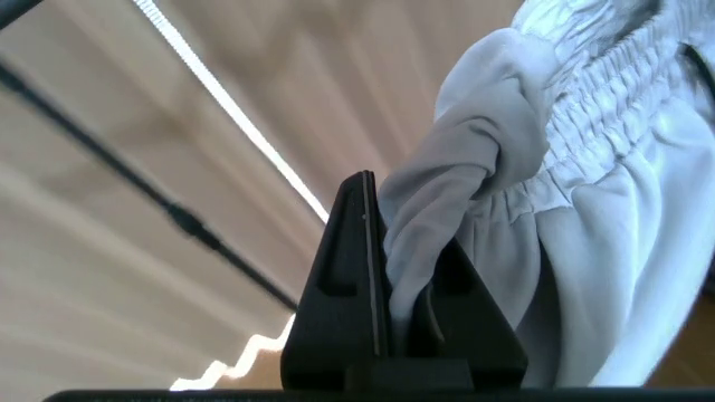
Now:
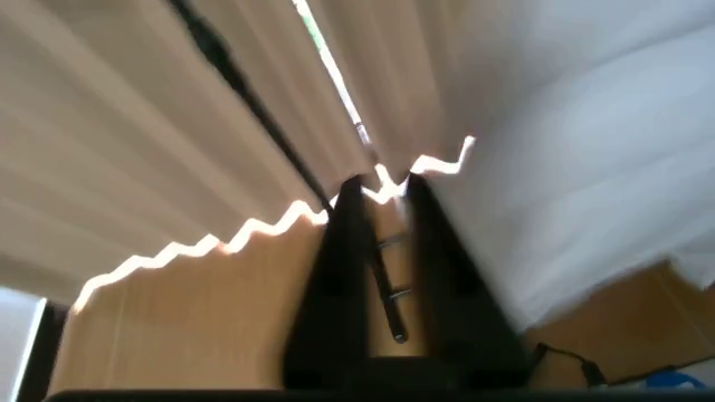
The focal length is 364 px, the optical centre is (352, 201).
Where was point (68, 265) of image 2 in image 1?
out of view
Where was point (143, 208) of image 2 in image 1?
[148, 345]
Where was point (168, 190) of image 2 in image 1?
[170, 324]
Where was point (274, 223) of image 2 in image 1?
[276, 337]
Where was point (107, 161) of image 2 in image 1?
[112, 308]
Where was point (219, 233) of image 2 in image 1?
[223, 359]
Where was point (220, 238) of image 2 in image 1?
[226, 363]
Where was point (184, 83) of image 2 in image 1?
[177, 231]
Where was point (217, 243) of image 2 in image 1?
[225, 369]
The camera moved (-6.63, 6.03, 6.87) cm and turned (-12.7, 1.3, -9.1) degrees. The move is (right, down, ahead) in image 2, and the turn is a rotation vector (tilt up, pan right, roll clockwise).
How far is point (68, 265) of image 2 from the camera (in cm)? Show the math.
In image 1: out of view, so can't triangulate
Depth by eye ≈ 114.5 cm
